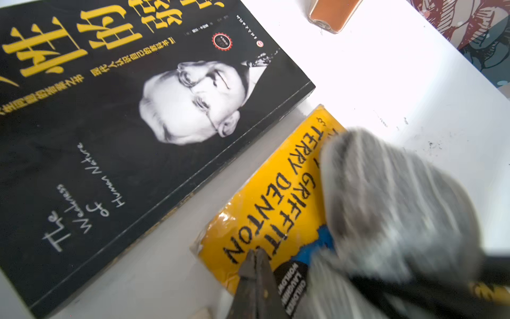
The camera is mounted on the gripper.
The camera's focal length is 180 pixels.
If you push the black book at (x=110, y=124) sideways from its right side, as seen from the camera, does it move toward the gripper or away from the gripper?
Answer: Away from the gripper.
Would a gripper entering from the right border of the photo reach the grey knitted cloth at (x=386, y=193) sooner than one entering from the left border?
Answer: Yes.
